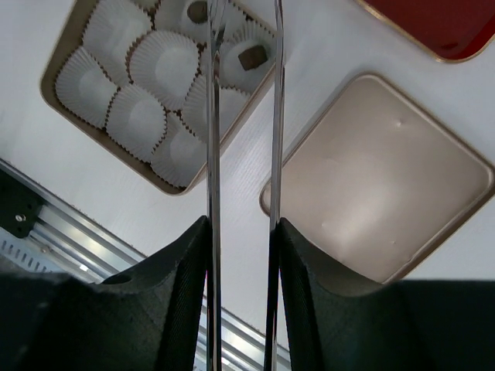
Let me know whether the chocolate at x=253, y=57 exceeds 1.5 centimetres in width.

yes

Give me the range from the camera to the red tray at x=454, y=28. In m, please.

approx. 0.278 metres

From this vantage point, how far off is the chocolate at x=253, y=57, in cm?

approx. 29.3 centimetres

